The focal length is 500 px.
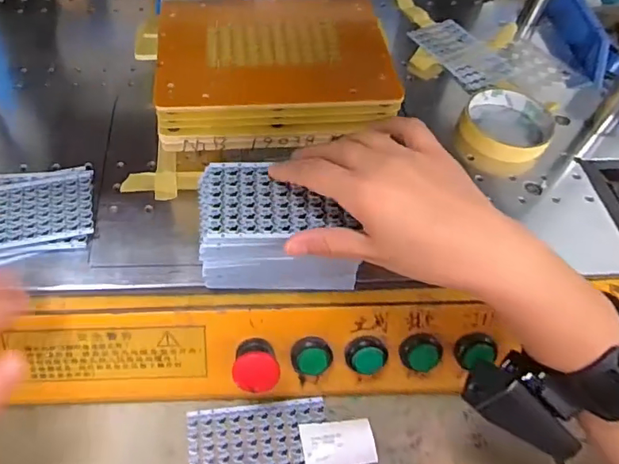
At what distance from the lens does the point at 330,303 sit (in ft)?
1.323

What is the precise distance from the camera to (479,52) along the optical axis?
58.9 centimetres

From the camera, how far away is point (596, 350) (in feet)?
0.989

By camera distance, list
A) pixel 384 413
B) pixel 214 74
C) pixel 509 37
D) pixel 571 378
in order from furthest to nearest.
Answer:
1. pixel 509 37
2. pixel 384 413
3. pixel 214 74
4. pixel 571 378

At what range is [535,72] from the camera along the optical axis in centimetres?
57.8

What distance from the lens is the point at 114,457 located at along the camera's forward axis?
393 mm

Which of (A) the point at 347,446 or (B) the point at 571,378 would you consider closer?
(B) the point at 571,378

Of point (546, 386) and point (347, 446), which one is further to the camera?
point (347, 446)

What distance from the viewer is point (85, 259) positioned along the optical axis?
1.260 feet

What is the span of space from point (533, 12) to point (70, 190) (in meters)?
0.560

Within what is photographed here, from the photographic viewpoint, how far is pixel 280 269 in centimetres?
39.3

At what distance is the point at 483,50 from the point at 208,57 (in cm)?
33.7

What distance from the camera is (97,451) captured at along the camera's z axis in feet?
1.285

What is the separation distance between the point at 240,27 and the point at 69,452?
1.257ft

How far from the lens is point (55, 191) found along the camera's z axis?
408 millimetres

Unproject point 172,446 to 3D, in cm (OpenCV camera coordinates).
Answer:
(-11.1, 17.1, 40.5)

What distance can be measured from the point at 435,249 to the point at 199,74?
0.764 feet

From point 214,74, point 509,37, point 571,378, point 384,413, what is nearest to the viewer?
point 571,378

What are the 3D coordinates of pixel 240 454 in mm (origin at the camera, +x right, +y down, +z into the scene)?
(-57, 175, 411)

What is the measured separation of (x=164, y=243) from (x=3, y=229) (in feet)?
0.434

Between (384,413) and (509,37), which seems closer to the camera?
(384,413)

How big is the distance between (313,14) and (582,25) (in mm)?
336

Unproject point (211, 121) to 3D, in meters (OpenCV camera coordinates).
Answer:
(-0.081, -0.091, 0.399)
